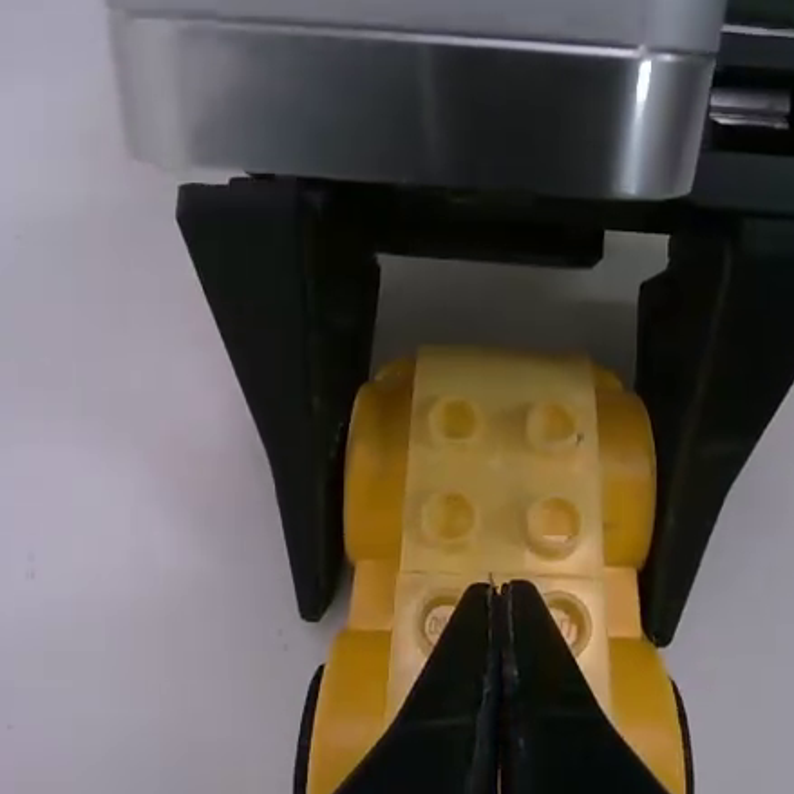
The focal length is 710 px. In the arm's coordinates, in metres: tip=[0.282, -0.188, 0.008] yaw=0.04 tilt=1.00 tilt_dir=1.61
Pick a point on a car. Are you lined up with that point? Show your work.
Car: pixel (500, 472)
Where the gripper would land if it went straight down: (499, 675)
Gap right in the picture ≈ 0.001 m
Gap up in the picture ≈ 0.026 m
Picture right, in the arm's axes = (cos(yaw), sin(yaw)) = (cos(0.04), sin(0.04)) = (0.999, 0.040)
Picture up, in the arm's axes = (-sin(yaw), cos(yaw)) = (-0.040, 0.999)
Move = gap right · picture right + gap up · picture up = 0.001 · (0.999, 0.040) + 0.026 · (-0.040, 0.999) = (0.000, 0.026) m
Target = tip + move = (0.282, -0.188) + (0.000, 0.026) = (0.282, -0.162) m
Length of the move = √(0.000² + 0.026²) = 0.026 m
Lined up (within 0.02 m)? 0.026 ≥ 0.02, so no
